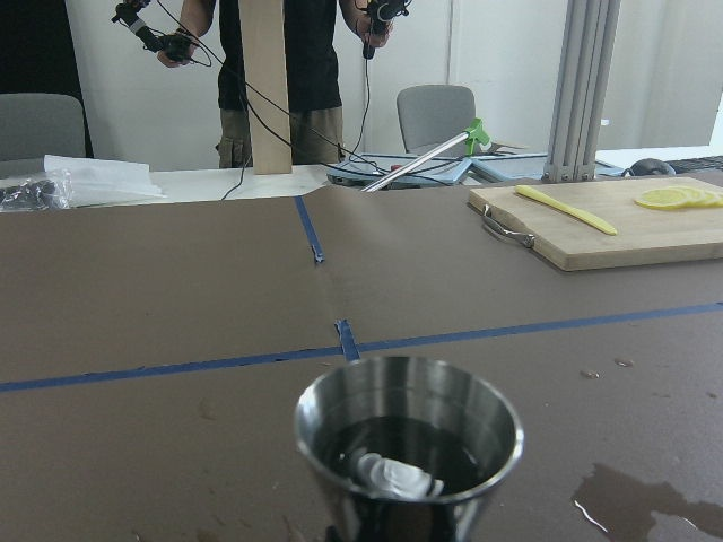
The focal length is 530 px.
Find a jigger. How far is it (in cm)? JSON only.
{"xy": [408, 440], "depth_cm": 21.5}
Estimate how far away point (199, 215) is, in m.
0.638
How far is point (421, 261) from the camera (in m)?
0.498
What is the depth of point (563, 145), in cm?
73.7
